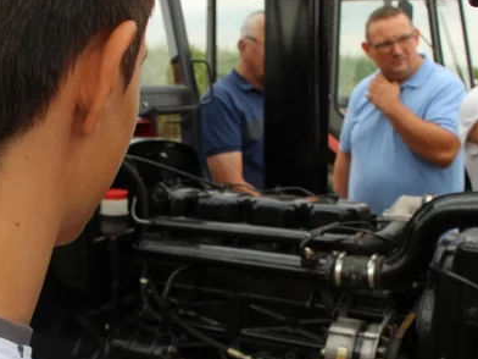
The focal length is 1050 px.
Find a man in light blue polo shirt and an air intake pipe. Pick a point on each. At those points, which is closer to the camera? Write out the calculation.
Man in light blue polo shirt: pixel (400, 121), depth ≈ 366.7 cm
Air intake pipe: pixel (460, 219), depth ≈ 246.7 cm
Depths: 246.7 < 366.7
Closer to the camera: air intake pipe
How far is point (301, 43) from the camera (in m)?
3.29
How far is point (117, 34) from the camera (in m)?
1.44
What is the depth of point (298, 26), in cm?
328.4
